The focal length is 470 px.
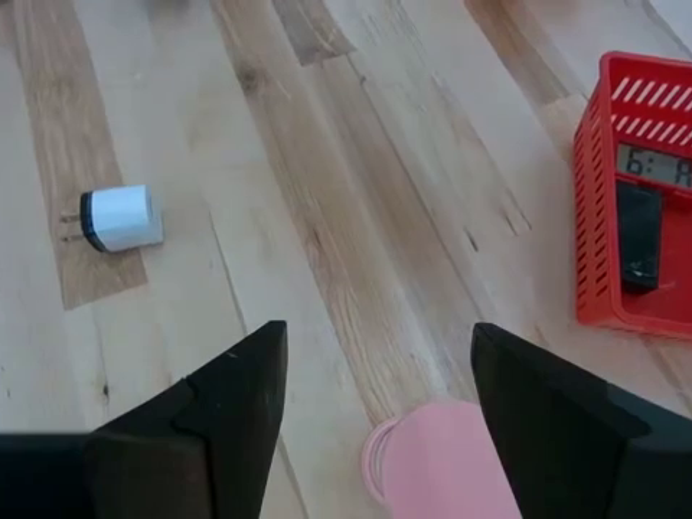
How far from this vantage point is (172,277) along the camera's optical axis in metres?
0.259

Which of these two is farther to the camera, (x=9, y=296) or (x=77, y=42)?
(x=77, y=42)

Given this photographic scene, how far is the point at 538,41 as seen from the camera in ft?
1.094

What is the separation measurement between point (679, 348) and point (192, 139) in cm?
30.7

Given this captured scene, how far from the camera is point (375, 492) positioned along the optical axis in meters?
0.222

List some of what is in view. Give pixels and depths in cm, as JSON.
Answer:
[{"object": "white charger block", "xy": [121, 216], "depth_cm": 24.2}, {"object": "red basket", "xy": [689, 202], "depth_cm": 27.7}]

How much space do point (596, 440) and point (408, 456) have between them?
0.279ft

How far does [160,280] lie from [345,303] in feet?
0.339

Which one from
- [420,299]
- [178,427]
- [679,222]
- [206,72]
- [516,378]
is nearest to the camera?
[178,427]

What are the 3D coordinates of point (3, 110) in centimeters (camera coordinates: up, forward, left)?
(9.6, 29.5, 22.1)

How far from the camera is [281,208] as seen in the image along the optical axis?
27.7cm

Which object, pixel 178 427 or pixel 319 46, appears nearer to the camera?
pixel 178 427

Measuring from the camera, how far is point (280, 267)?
0.264 metres

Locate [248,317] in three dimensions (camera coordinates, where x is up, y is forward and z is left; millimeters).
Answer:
(-32, 253, 53)

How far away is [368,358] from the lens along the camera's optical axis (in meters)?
0.247

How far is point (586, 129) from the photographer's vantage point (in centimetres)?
27.9

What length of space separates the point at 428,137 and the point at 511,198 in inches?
2.51

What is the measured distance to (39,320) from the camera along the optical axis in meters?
0.247
